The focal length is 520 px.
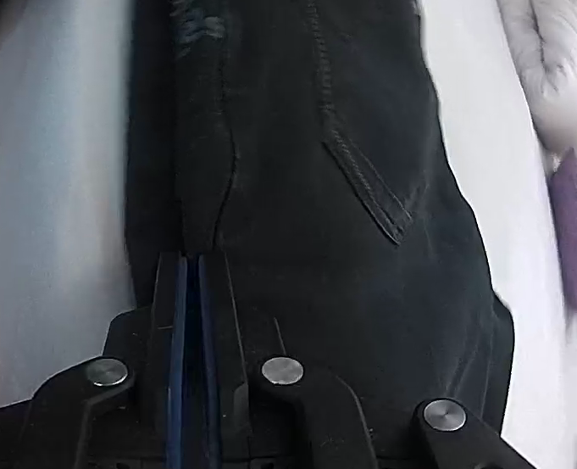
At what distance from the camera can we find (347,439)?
2.91 inches

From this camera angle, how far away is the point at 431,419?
0.265 ft

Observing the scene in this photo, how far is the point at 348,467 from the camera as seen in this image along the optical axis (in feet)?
0.225

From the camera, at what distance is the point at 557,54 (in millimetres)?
1004

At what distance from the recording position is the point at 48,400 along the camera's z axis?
74 millimetres

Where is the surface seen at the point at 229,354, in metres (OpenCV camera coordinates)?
(-0.010, 0.022, 0.093)

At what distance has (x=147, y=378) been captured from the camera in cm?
8.7

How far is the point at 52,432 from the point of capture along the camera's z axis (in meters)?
0.068

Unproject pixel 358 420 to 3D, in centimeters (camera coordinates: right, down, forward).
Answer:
(1.2, 2.9, 7.8)

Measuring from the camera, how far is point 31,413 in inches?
2.78

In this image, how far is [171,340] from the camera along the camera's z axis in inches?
3.79
